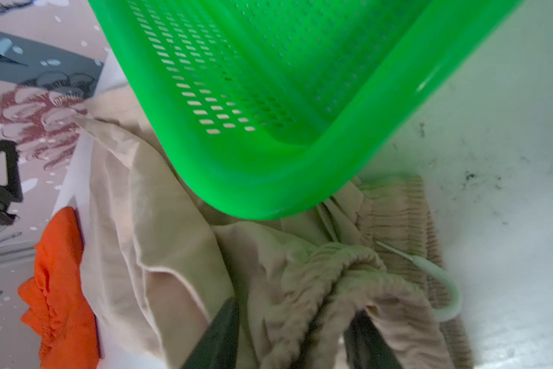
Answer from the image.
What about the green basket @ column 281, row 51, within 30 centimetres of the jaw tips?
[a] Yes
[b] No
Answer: [a]
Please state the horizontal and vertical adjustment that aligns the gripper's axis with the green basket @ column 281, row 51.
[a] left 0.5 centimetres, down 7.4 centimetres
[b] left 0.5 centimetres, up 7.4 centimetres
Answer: [b]
